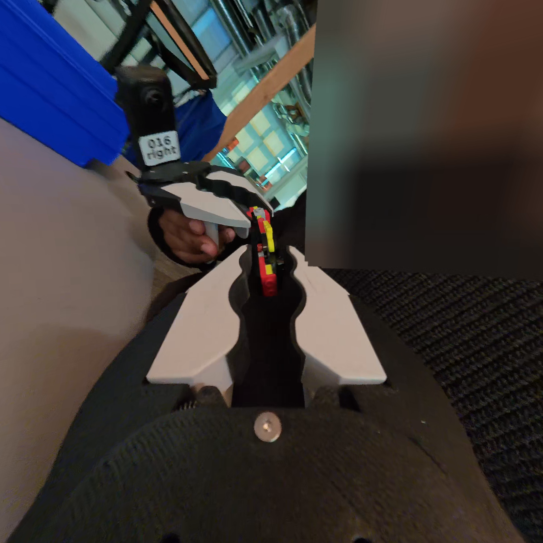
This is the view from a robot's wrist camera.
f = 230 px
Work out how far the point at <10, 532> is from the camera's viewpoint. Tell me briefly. Measured from the camera, the point at <10, 532> is 9.2 centimeters away.
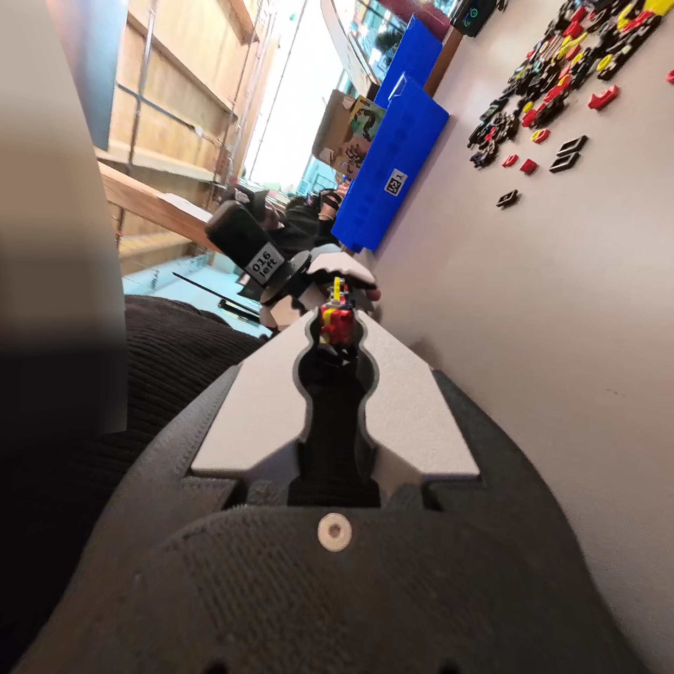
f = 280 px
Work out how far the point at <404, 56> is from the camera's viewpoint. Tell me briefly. Measured from the camera, the point at <404, 56> is 72.3 centimeters away.
